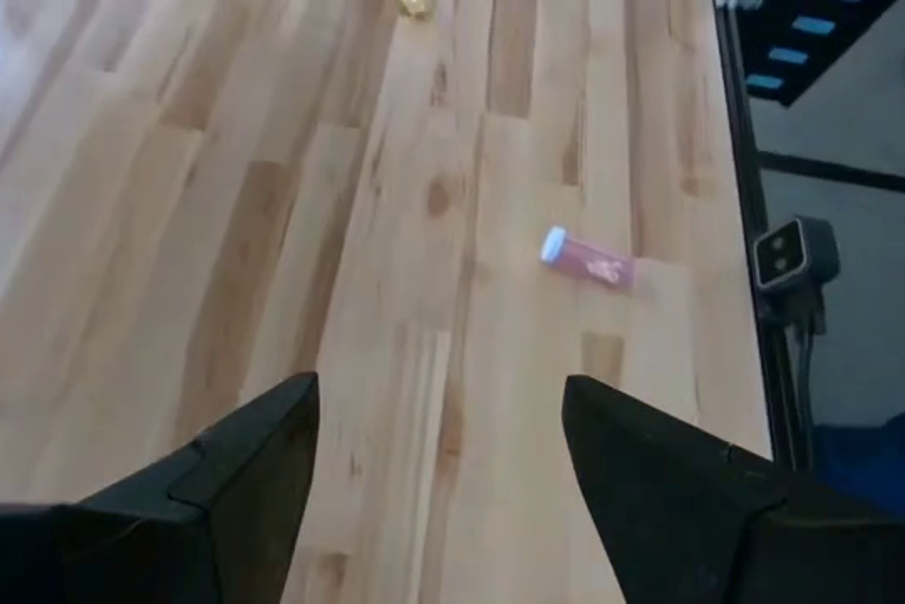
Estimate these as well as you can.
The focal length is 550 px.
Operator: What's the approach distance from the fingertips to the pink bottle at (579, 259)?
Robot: Around 30.3 centimeters forward.
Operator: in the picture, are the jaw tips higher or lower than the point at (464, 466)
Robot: The jaw tips are higher in the picture.
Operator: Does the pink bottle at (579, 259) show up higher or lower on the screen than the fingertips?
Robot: The pink bottle at (579, 259) is higher in the shot.
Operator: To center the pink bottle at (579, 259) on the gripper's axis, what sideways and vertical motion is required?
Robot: It's 12.3 centimeters right and 5.1 centimeters down in the gripper's frame.
